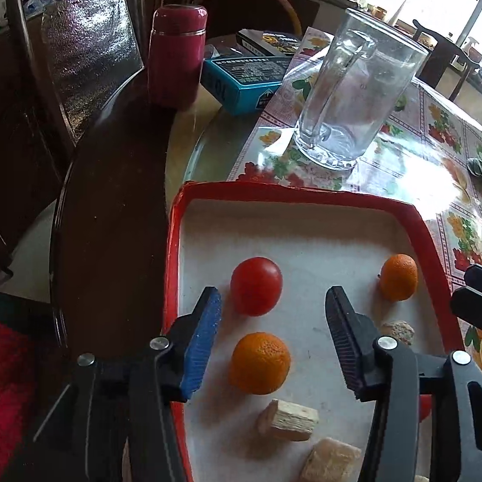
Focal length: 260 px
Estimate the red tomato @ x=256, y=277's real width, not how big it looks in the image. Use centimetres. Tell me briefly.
Looks like 2.8 centimeters.
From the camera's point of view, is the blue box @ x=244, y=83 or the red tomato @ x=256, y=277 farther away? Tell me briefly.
The more distant is the blue box.
